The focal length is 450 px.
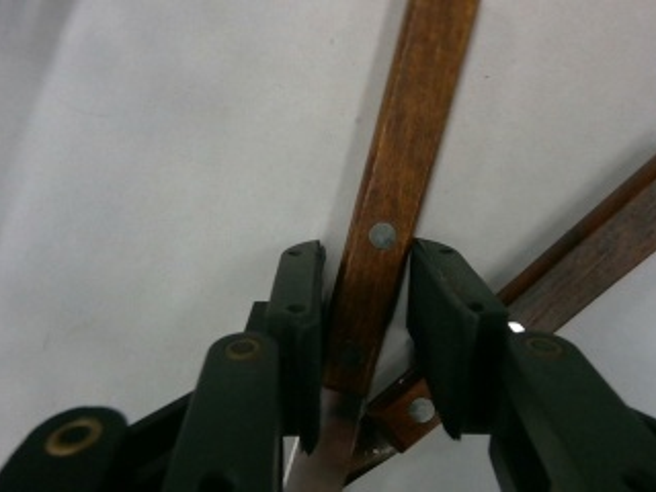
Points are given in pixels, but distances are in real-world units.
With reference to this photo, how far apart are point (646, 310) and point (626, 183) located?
3.2 centimetres

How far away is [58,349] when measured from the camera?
0.112 meters

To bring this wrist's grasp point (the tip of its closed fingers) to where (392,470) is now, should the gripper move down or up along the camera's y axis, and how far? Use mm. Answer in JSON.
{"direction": "down", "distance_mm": 49}

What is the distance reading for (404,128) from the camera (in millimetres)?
88

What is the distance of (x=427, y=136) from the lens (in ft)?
0.289

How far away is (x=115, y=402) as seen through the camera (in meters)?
0.112

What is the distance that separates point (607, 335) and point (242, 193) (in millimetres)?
97

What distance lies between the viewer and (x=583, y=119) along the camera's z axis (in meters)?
0.109

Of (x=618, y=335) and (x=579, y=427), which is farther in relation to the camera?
(x=618, y=335)

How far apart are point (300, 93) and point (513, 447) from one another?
3.46 inches

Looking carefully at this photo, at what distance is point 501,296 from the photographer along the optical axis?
108 mm

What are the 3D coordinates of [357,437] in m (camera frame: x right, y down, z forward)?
(0.006, 0.040, 0.092)

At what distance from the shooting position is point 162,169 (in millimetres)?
111

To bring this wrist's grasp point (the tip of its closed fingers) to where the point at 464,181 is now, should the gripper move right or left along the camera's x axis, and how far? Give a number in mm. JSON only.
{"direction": "right", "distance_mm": 24}

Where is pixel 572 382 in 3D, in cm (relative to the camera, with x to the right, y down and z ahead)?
(3.2, 1.8, 5.8)

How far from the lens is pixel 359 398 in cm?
9.0

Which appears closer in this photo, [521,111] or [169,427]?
[169,427]

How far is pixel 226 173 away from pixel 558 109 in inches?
3.28

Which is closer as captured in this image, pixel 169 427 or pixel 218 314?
pixel 169 427

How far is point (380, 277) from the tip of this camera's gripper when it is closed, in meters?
0.024

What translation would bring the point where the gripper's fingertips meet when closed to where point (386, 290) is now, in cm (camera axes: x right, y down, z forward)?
(0.2, 0.1, -2.4)

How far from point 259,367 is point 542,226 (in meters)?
0.082

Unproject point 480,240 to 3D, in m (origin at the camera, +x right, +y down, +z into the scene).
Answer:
(0.038, -0.001, 0.110)

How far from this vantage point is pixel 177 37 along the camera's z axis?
4.33 inches

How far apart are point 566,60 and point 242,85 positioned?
8.0cm
